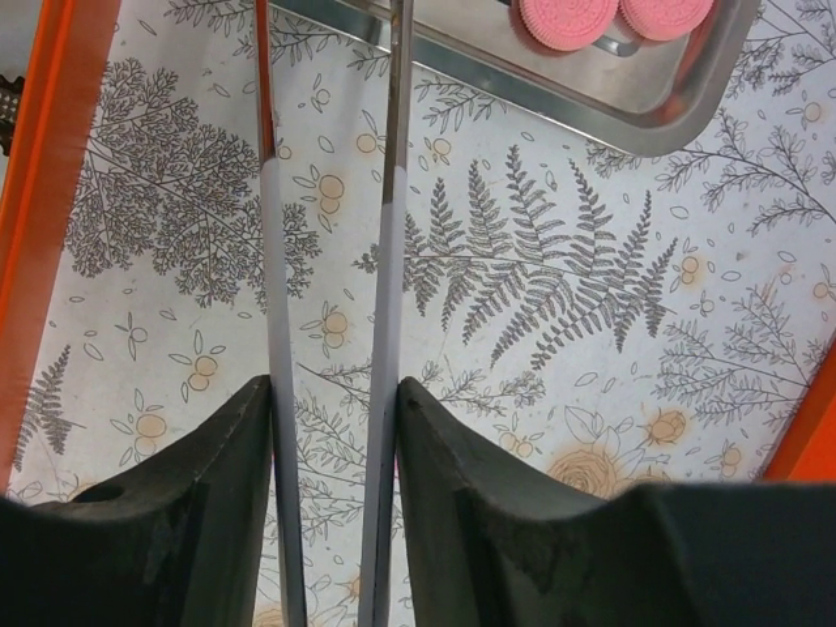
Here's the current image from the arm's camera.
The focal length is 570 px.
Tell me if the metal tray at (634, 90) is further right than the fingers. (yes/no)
Yes
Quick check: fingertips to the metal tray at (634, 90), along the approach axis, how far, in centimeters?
16.4 cm
